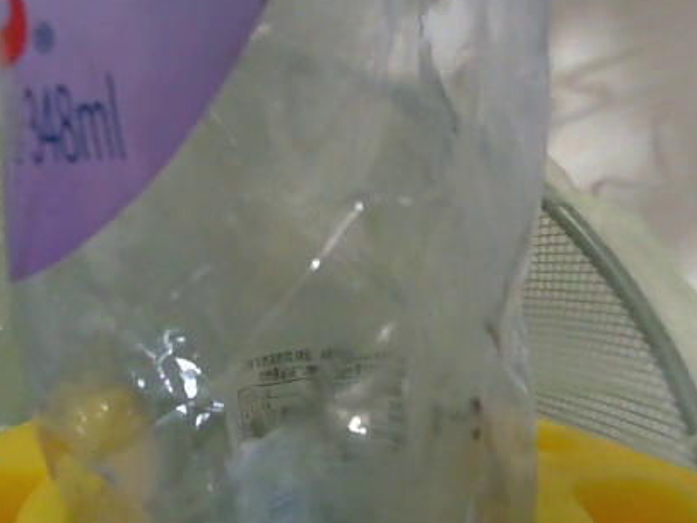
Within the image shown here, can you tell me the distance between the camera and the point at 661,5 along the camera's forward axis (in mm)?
338

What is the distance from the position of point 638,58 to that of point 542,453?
0.340 metres

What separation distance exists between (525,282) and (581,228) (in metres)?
0.027

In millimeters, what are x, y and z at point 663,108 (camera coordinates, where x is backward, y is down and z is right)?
(-397, -89, 183)

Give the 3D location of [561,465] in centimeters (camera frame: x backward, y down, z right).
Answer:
(-7.7, 2.3, 2.3)

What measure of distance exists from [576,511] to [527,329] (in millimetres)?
177

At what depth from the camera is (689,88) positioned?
1.263ft

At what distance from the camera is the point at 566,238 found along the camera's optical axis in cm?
23.3

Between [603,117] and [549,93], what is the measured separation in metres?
0.043

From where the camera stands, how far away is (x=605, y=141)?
1.371 feet

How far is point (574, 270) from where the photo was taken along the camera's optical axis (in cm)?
23.0

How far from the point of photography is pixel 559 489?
0.236 ft

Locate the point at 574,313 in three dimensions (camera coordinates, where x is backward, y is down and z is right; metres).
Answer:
(-0.228, 0.017, 0.075)

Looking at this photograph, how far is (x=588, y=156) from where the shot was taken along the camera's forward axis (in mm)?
429

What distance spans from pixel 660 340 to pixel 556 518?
166 mm

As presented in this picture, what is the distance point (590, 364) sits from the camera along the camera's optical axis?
0.223 metres

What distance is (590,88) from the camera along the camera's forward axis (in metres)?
0.381
